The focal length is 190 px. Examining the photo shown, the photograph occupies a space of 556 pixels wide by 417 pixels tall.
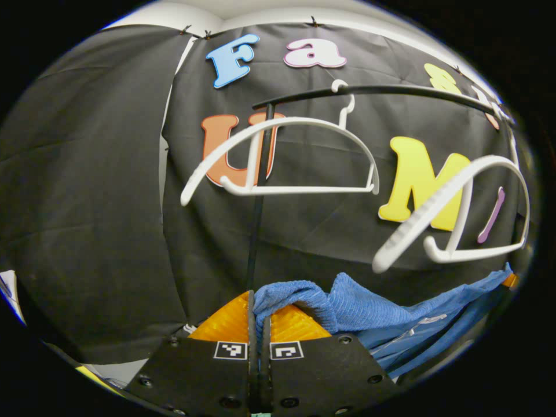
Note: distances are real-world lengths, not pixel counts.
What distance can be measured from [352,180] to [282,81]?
42.4 centimetres

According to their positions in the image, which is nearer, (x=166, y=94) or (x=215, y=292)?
(x=166, y=94)

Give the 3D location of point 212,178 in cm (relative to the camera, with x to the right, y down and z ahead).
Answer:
(-21.7, -11.7, 58.6)

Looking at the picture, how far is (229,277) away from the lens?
68.3cm

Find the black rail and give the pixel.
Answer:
[383,90]

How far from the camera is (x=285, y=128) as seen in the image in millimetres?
498

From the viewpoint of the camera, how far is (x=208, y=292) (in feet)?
2.37

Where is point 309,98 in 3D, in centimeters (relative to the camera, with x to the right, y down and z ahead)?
(5.3, -19.2, 23.5)

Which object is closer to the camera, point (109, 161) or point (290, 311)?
point (290, 311)

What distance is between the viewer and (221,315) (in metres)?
0.09

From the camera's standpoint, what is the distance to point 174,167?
60.5 cm

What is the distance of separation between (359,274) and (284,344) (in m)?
0.55

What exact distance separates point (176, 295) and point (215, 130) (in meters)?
0.82

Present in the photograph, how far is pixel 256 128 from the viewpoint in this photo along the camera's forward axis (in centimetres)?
13.6

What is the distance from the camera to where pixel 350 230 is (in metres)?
0.50

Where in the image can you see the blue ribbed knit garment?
(376, 310)

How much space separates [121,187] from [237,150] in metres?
0.42

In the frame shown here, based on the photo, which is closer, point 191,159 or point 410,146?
point 410,146

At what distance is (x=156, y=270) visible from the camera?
59.3 cm
